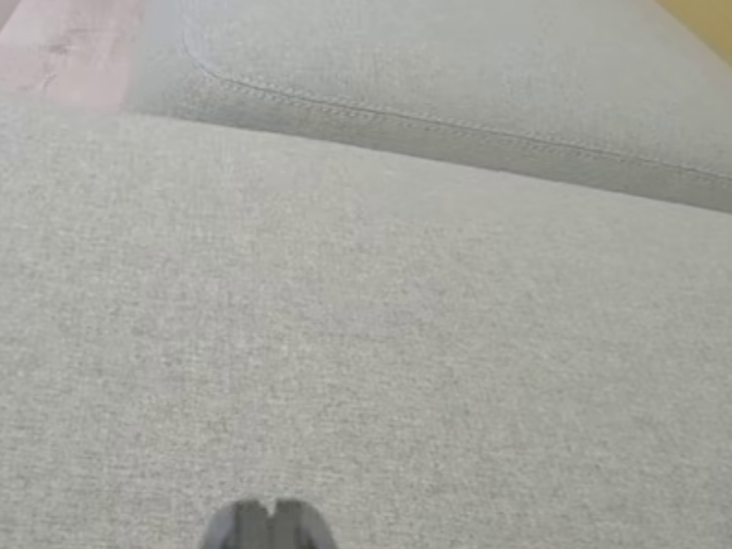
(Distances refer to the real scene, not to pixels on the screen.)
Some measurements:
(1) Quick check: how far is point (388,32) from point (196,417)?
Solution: 51.2cm
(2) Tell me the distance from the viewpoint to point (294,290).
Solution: 32.5cm
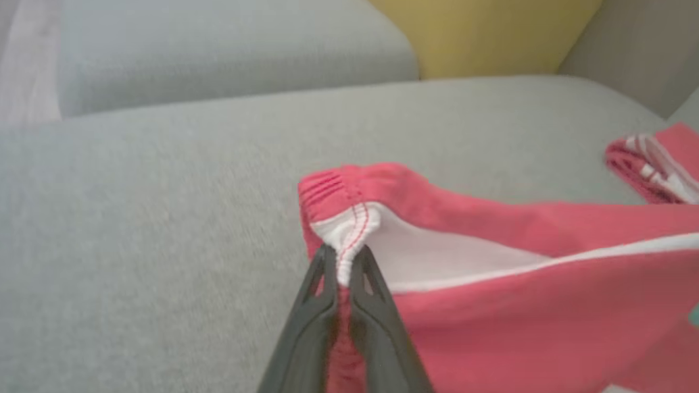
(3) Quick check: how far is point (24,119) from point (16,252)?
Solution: 87.8cm
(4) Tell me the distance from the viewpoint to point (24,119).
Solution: 77.5cm
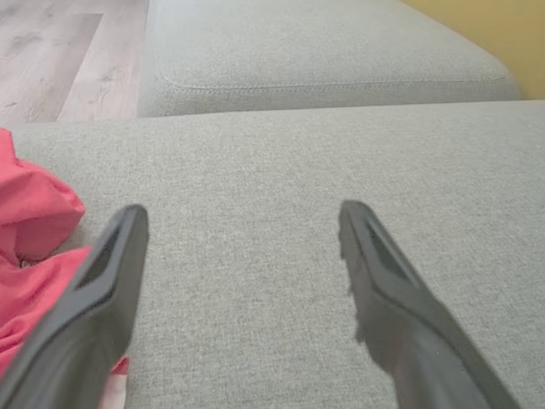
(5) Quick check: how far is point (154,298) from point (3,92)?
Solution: 143.6cm
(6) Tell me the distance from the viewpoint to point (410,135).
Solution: 43.4cm
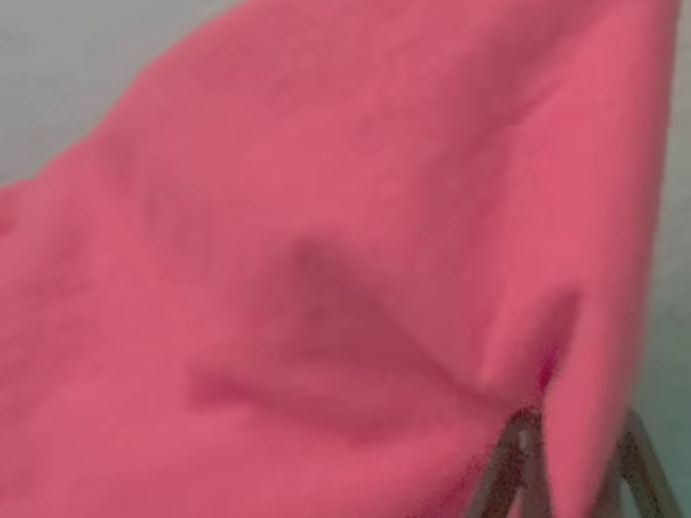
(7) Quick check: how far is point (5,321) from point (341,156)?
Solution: 8.6cm
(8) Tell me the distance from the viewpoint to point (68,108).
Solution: 25.5cm
